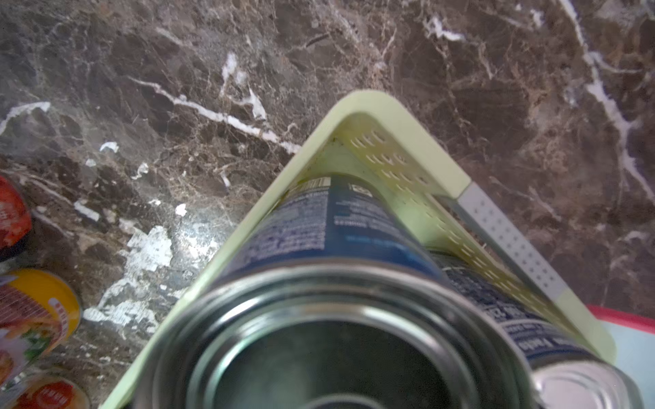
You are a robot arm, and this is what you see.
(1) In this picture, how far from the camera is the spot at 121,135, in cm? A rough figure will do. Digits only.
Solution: 16
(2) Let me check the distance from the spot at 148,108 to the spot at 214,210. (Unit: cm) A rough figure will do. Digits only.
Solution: 8
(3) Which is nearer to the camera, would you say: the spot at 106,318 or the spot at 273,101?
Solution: spot at 273,101
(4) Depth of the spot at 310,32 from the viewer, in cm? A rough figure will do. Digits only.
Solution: 16
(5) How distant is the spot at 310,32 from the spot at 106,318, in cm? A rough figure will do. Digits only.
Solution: 27
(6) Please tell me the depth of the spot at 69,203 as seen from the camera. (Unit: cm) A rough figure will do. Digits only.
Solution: 17
